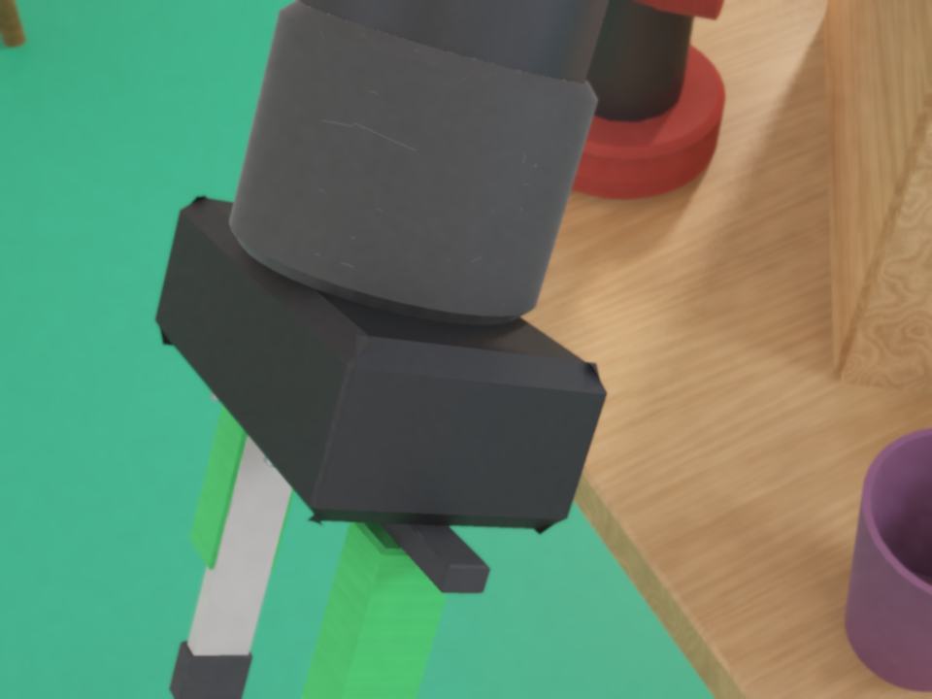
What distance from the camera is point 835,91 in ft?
2.380

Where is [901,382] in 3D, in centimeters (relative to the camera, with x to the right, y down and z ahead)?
(19.3, 1.4, 62.6)

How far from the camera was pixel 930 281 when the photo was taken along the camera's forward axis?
57.5 cm

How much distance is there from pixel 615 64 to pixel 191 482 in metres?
0.788

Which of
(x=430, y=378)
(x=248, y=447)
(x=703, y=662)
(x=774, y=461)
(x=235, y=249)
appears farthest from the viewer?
(x=774, y=461)

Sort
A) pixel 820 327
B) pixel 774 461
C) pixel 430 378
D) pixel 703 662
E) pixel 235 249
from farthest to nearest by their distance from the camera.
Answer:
pixel 820 327
pixel 774 461
pixel 703 662
pixel 235 249
pixel 430 378

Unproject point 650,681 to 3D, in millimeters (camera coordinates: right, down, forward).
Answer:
(158, 283, 1203)

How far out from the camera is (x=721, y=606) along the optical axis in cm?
56.0

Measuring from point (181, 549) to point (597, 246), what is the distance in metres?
0.719

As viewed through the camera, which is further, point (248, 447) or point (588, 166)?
point (588, 166)

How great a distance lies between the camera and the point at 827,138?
734 mm

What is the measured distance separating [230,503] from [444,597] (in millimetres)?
78

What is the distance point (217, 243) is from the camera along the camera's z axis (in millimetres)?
306

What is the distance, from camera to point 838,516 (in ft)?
1.926

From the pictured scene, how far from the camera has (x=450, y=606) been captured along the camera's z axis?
124.8 cm

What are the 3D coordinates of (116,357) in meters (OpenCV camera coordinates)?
(-0.354, 0.008, 1.426)

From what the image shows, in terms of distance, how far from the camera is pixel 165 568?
1.271 meters

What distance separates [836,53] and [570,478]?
1.706ft

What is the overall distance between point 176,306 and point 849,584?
12.42 inches

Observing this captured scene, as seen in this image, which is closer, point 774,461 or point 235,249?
point 235,249

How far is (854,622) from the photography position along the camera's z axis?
53.5 cm

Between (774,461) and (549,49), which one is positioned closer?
(549,49)

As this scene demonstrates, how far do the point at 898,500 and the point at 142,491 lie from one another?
3.025 feet
